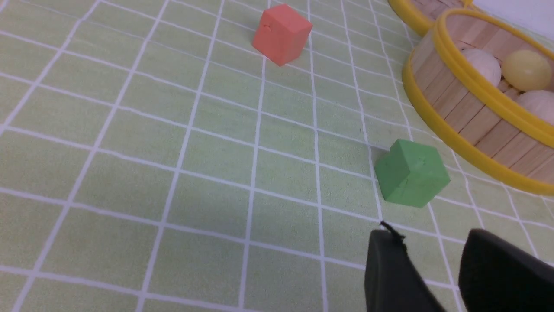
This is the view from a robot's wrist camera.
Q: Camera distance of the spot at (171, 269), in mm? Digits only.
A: 198
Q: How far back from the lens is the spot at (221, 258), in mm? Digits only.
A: 212
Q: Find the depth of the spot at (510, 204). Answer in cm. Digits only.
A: 35.0
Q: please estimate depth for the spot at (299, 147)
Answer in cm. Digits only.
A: 29.4
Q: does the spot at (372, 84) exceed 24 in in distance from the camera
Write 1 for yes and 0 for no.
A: 0
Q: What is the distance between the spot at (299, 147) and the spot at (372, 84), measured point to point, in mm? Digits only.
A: 149
